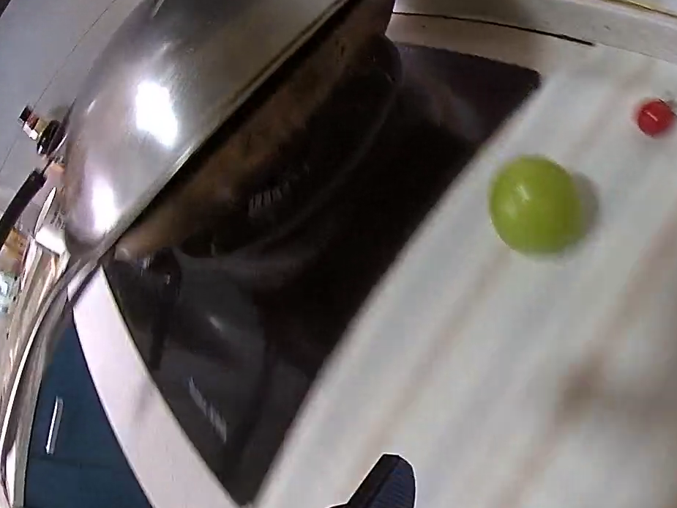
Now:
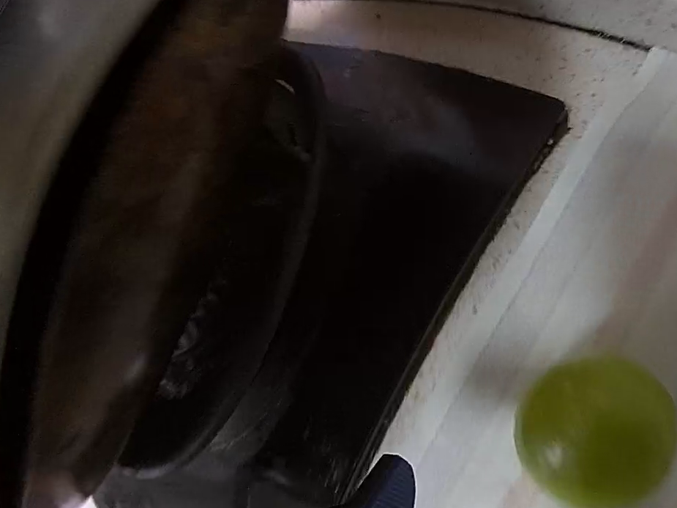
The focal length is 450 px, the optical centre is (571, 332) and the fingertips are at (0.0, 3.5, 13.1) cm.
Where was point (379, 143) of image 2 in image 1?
[420, 98]
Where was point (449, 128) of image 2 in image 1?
[462, 92]
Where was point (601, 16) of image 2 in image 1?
[564, 25]
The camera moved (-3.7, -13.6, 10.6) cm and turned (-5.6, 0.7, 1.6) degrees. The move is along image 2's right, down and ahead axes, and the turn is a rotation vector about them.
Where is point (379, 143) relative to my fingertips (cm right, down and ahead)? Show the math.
In image 1: (420, 98)
Lens distortion: too large to triangulate
Depth by eye ≈ 21.6 cm
Right of the camera ≈ -10.6 cm
Down from the camera ≈ -10.4 cm
Offset = (right, down, depth) - fingertips = (-10.6, -10.4, 21.6) - (0.0, 3.5, 13.1) = (-10.6, -13.9, 8.5) cm
If I closed now, would that point be between the fingertips? no
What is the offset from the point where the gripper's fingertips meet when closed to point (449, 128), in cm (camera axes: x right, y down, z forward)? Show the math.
In image 1: (462, 92)
Lens distortion: too large to triangulate
Depth by eye ≈ 21.5 cm
Right of the camera ≈ -6.5 cm
Down from the camera ≈ -10.8 cm
Offset = (right, down, depth) - fingertips = (-6.5, -10.8, 21.5) - (0.0, 3.5, 13.1) = (-6.5, -14.3, 8.4) cm
If I closed now, would that point be between the fingertips? no
